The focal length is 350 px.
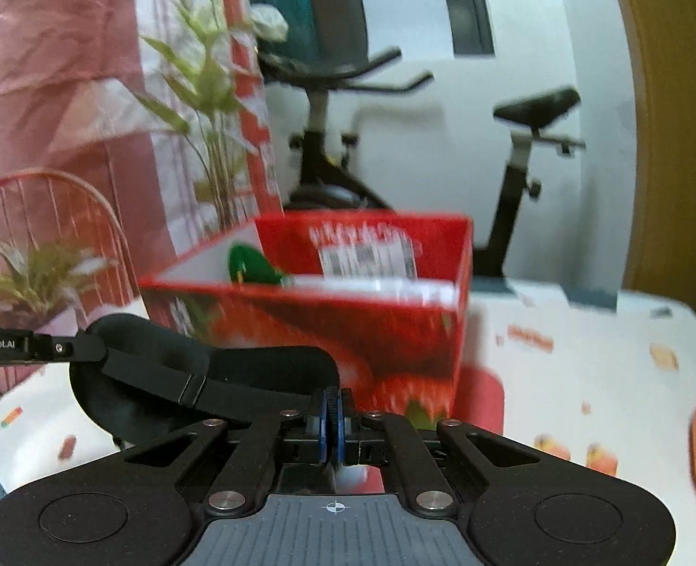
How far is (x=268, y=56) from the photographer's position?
0.863 meters

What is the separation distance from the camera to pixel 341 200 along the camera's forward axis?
1.011 metres

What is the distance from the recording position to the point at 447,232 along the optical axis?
0.403 m

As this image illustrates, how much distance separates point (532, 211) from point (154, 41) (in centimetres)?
118.3

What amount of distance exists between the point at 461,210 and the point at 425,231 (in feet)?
2.713

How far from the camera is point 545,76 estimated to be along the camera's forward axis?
2.812 feet

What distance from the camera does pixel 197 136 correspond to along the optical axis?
0.684m

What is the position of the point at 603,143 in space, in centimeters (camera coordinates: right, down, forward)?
(65.7, -37.4, 67.5)

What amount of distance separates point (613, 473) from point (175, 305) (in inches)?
15.98

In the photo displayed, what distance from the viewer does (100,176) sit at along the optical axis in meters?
0.486

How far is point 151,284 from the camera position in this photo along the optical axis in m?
0.300

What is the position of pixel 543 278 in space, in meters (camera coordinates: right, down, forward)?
(0.711, -0.030, 1.142)

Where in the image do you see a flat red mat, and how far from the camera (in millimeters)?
[485,400], 293 millimeters

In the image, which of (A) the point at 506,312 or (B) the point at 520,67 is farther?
(B) the point at 520,67

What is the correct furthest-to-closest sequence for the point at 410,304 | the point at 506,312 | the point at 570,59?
the point at 570,59 → the point at 506,312 → the point at 410,304

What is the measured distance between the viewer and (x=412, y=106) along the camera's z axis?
3.565ft

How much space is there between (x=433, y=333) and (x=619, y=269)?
25.77 inches

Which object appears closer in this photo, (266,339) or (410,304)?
(410,304)
